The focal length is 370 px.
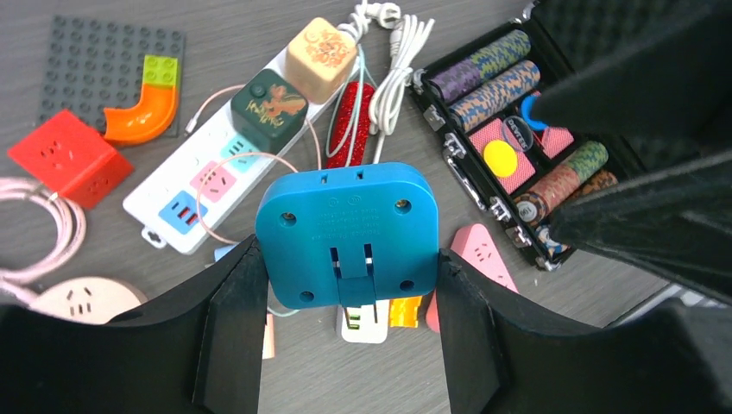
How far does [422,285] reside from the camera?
5.71 inches

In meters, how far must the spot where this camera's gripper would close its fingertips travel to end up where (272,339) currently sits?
0.263

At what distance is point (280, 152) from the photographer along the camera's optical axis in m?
0.399

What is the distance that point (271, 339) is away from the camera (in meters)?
0.369

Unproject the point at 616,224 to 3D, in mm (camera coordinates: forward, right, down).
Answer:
(113, 77, 5)

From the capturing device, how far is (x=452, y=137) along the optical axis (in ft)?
1.491

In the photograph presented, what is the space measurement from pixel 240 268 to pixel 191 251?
0.297 meters

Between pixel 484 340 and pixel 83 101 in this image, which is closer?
pixel 484 340

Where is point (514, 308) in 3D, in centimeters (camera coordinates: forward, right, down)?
(8.3, 3.3, 2.2)

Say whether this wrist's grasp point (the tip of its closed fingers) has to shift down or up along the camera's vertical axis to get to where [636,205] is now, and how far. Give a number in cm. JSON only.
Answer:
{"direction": "up", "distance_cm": 1.9}

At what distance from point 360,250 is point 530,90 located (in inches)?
19.11

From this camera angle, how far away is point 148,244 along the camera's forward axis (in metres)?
0.379

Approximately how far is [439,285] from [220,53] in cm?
42.1

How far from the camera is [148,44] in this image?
1.348 feet

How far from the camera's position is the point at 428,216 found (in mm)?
130

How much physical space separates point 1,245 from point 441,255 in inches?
16.77

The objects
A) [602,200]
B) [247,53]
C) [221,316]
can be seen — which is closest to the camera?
[221,316]

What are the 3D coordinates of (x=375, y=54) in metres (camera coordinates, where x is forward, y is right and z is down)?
(0.495, 0.013, -0.204)

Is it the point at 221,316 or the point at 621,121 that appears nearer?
the point at 221,316

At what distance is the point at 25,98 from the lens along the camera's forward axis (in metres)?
0.377

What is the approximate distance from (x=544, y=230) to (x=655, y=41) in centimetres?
36.0

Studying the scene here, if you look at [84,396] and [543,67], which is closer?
[84,396]

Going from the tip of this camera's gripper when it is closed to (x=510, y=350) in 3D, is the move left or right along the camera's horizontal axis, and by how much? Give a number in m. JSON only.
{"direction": "right", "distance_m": 0.032}

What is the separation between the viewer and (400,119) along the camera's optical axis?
1.594ft

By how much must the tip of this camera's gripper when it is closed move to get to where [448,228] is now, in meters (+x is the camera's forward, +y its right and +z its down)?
(0.322, 0.107, 0.008)

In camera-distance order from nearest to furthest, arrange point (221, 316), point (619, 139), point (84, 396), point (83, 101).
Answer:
point (84, 396) < point (221, 316) < point (83, 101) < point (619, 139)

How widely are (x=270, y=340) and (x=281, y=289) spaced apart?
25.1 cm
